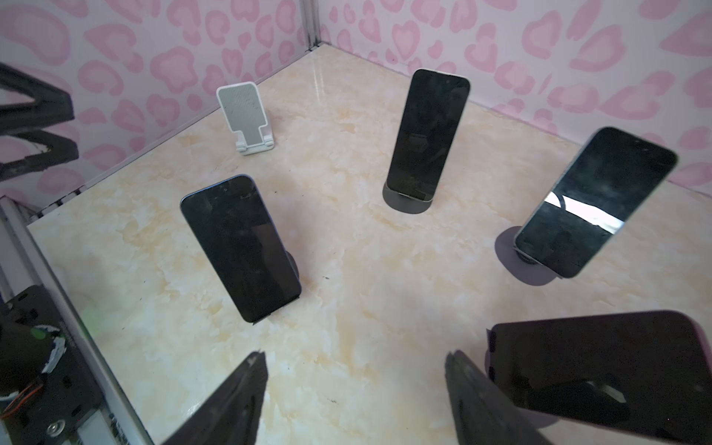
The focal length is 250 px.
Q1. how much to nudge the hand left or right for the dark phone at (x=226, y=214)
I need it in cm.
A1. Something like 12.6 centimetres left.

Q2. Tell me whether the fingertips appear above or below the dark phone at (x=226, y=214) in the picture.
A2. The fingertips appear below the dark phone at (x=226, y=214) in the picture.

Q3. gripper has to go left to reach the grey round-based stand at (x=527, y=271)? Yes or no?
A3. No

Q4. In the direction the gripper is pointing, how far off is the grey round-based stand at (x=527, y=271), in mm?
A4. The grey round-based stand at (x=527, y=271) is 211 millimetres ahead.

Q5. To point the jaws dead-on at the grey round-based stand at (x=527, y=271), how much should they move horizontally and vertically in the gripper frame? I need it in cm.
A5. The in-plane displacement from the gripper axis to the grey round-based stand at (x=527, y=271) amounts to 24.0 centimetres right and 12.0 centimetres down.

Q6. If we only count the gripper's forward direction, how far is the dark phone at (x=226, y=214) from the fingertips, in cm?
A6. Estimated 16.8 centimetres.

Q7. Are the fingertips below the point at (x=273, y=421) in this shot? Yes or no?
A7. No.

